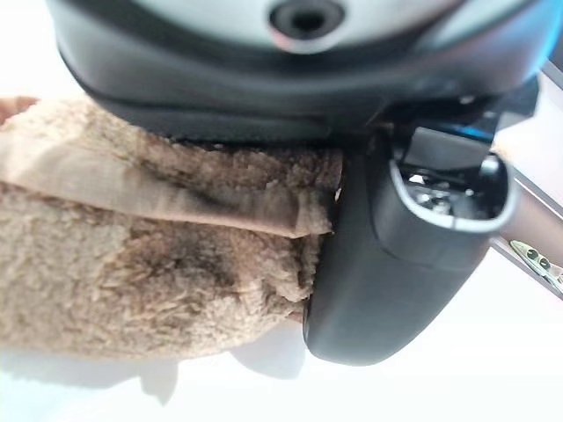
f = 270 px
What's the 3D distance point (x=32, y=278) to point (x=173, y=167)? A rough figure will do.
roughly 0.06 m
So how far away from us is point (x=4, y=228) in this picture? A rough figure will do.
I'd estimate 0.08 m.
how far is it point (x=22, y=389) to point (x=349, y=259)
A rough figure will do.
Estimated: 0.11 m.
